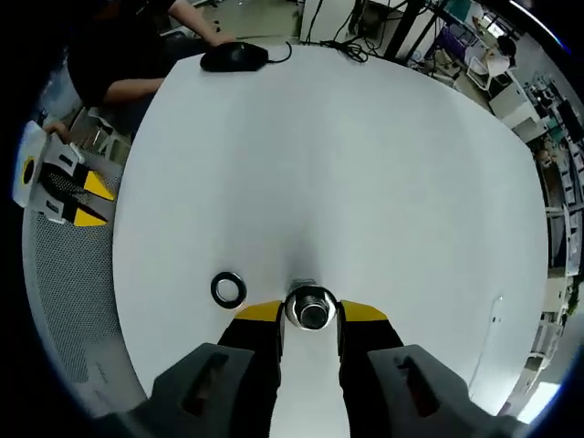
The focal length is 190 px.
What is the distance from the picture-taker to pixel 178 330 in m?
0.15

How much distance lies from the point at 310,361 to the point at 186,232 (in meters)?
0.18

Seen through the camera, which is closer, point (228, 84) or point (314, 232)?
point (314, 232)

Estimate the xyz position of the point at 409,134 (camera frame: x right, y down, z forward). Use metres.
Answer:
(0.141, -0.112, 0.214)

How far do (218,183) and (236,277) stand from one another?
9.4 cm

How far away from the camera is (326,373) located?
0.15m

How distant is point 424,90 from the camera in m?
0.24

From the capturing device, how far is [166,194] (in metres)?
0.17

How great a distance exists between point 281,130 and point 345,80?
13.5cm

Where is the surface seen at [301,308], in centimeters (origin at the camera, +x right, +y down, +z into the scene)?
(-0.2, 5.6, 11.1)

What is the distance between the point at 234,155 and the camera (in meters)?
0.19

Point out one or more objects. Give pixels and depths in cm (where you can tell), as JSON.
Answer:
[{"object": "shiny washer", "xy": [309, 307], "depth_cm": 11.0}, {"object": "black mouse", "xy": [236, 57]}]

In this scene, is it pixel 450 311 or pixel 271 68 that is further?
pixel 271 68

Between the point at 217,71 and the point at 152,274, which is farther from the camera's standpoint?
the point at 217,71

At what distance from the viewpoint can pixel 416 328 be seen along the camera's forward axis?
16.8 cm

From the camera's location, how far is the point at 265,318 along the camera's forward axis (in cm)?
8.2

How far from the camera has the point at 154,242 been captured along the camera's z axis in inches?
6.36

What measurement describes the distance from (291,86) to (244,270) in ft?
0.76
